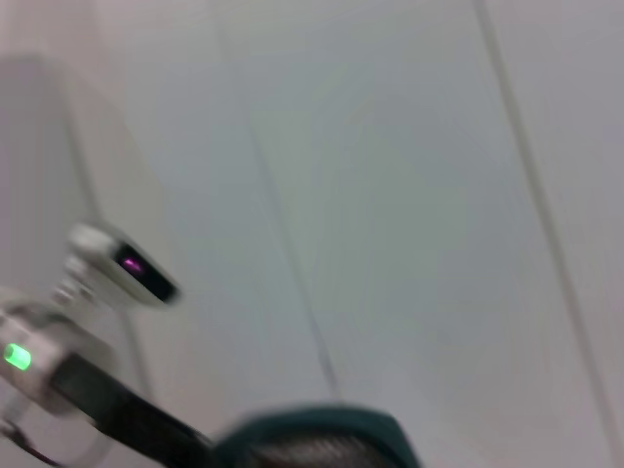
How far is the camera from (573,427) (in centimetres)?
50.9

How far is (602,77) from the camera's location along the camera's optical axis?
17.42 inches

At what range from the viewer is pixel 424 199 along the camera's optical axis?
22.83 inches

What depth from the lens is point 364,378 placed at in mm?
703

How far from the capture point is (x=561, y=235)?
0.48m

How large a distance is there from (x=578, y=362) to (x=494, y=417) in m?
0.12

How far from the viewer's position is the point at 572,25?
44.9 cm

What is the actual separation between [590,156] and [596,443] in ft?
0.78

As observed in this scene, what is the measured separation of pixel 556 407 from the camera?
0.52 m

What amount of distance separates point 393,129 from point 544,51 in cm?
16.7

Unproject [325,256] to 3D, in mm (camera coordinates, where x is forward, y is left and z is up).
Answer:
(719, -8, -26)

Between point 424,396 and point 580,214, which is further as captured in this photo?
point 424,396

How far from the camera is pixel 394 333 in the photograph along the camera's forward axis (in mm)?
659

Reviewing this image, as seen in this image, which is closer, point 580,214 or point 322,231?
point 580,214

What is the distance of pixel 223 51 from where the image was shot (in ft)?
2.57

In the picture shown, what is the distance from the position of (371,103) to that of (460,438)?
1.176ft

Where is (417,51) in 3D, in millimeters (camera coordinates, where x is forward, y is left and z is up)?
(551, -92, 172)

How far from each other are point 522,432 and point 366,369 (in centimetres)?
19.9

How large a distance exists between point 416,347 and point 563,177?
25.1cm

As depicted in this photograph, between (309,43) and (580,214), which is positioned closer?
(580,214)

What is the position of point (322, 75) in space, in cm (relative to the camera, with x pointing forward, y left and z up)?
(65.8, -0.4, 17.8)
